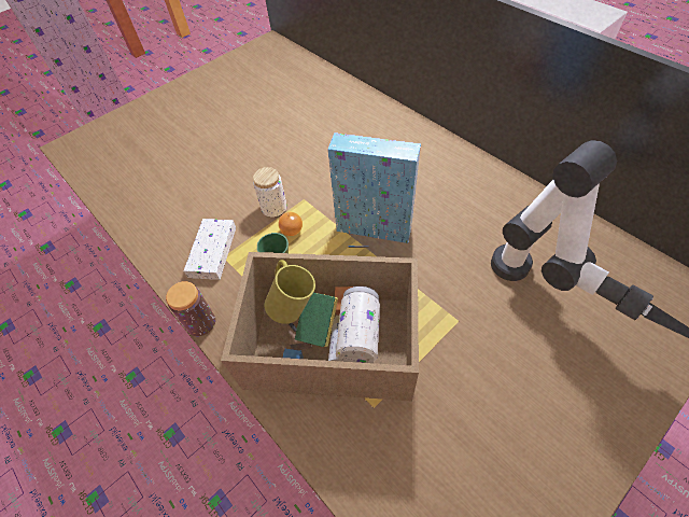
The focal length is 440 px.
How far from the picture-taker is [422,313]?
108.6 centimetres

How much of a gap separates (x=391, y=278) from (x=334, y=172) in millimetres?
285

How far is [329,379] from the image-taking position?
2.950 feet

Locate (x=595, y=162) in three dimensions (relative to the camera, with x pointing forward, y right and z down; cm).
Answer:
(78.4, 44.3, -17.0)

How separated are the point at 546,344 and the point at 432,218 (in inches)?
17.54

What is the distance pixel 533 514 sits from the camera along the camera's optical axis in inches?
32.90

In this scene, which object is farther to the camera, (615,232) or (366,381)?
(615,232)

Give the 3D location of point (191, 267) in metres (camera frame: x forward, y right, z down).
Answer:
(1.160, -0.400, 0.024)

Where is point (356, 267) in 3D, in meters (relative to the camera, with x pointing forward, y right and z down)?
(1.002, 0.028, 0.021)

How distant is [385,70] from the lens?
1520 mm

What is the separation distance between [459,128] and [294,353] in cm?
90.0

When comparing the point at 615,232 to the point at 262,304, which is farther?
the point at 615,232

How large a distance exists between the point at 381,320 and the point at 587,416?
47.9 centimetres

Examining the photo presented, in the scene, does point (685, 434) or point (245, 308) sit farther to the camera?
point (685, 434)

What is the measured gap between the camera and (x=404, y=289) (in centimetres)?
106.1

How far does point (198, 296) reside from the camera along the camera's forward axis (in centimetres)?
100.0

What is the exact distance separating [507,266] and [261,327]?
2.065 feet

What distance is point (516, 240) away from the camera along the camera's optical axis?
101.7 centimetres

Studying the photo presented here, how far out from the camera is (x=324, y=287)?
1.084 meters

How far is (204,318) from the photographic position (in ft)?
3.402

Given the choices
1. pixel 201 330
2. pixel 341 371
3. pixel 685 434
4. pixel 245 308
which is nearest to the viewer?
pixel 341 371

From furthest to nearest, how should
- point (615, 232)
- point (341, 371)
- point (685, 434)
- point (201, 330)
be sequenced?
point (685, 434), point (615, 232), point (201, 330), point (341, 371)

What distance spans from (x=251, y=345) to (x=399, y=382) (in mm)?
353
